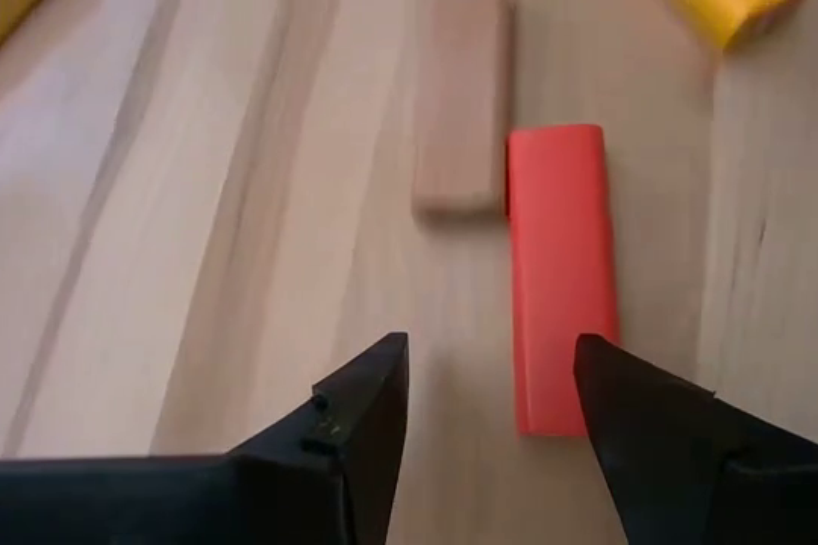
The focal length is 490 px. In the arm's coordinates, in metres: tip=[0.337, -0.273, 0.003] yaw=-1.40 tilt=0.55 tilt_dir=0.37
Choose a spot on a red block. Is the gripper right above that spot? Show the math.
Red block: pixel (562, 273)
Spot straight below the gripper: (499, 364)
Offset right in the picture ≈ 0.016 m
Offset up in the picture ≈ 0.022 m
Picture right, in the arm's axes = (cos(yaw), sin(yaw)) = (cos(-1.40), sin(-1.40)) = (0.170, -0.985)
Picture up, in the arm's axes = (-sin(yaw), cos(yaw)) = (0.985, 0.170)
Move = offset right × picture right + offset up × picture up = 0.016 × (0.170, -0.985) + 0.022 × (0.985, 0.170) = (0.024, -0.012) m
Goal = tip + move = (0.337, -0.273) + (0.024, -0.012) = (0.361, -0.285) m
Distance to move = √(0.024² + (-0.012)²) = 0.027 m
Lined up (within 0.02 m)? 0.027 ≥ 0.02, so no
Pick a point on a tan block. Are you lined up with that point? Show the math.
Tan block: pixel (465, 99)
Spot straight below the gripper: (499, 364)
Offset right in the picture ≈ -0.007 m
Offset up in the picture ≈ 0.072 m
Picture right, in the arm's axes = (cos(yaw), sin(yaw)) = (cos(-1.40), sin(-1.40)) = (0.170, -0.985)
Picture up, in the arm's axes = (-sin(yaw), cos(yaw)) = (0.985, 0.170)
Move = offset right × picture right + offset up × picture up = -0.007 × (0.170, -0.985) + 0.072 × (0.985, 0.170) = (0.070, 0.019) m
Goal = tip + move = (0.337, -0.273) + (0.070, 0.019) = (0.407, -0.254) m
Distance to move = √(0.070² + 0.019²) = 0.073 m
Lined up (within 0.02 m)? 0.073 ≥ 0.02, so no
